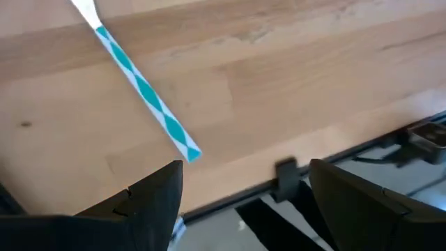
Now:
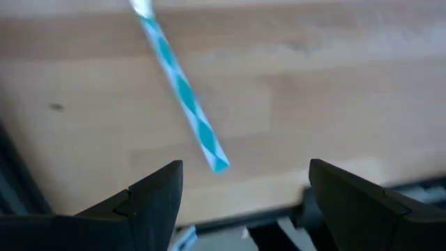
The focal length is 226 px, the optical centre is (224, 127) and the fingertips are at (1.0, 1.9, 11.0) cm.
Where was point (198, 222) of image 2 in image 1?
[186, 211]
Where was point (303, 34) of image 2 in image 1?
[246, 25]
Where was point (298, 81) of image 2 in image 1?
[251, 68]
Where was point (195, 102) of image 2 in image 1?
[159, 100]
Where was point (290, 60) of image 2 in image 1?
[240, 49]
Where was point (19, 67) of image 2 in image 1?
out of view
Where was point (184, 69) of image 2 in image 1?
[141, 71]
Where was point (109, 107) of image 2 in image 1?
[76, 116]
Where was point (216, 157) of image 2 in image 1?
[188, 147]
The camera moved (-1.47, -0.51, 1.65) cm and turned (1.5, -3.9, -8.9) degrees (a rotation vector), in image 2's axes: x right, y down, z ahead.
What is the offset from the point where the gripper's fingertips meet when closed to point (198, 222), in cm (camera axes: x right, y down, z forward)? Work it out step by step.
Same point in image 1: (186, 211)
Lens distortion: small
With the camera's turn undone = (186, 211) rotated by (-1.5, 3.9, 8.9) degrees = (188, 211)
Disparity in y = 211 - 222 = -11 px
Pixels from centre = 211 - 127 = 84 px
Depth = (focal length * move down - pixels from centre * move ahead) / disparity = (226 * (-0.51) - 84 * 1.65) / (-11) = (-115.26 - 138.6) / (-11) = -253.86 / (-11) = 23.1 cm
Right of the camera = (x - centre x) * depth / focal length = (198 - 224) * 23.1 / 226 = -2.7 cm
Down from the camera = (y - centre y) * depth / focal length = (222 - 127) * 23.1 / 226 = 9.7 cm
From the fingertips = (right, down, depth) - fingertips = (-2.7, 9.7, 23.1) - (1.0, 1.9, 11.0) = (-3.7, 7.8, 12.1) cm
Between the fingers? no
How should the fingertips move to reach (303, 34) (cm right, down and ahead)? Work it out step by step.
Same point in image 1: (246, 25)
Lens distortion: small
With the camera's turn undone = (246, 25) rotated by (-1.5, 3.9, 8.9) degrees = (276, 37)
Disparity in x = 276 - 303 = -27 px
Pixels from centre = 276 - 224 = 52 px
Depth = (focal length * move right - pixels from centre * move ahead) / disparity = (226 * (-1.47) - 52 * 1.65) / (-27) = (-332.22 - 85.8) / (-27) = -418.02 / (-27) = 15.5 cm
Right of the camera = (x - centre x) * depth / focal length = (303 - 224) * 15.5 / 226 = 5.4 cm
Down from the camera = (y - centre y) * depth / focal length = (34 - 127) * 15.5 / 226 = -6.4 cm
From the fingertips = (right, down, depth) - fingertips = (5.4, -6.4, 15.5) - (1.0, 1.9, 11.0) = (4.4, -8.3, 4.5) cm
Between the fingers? no
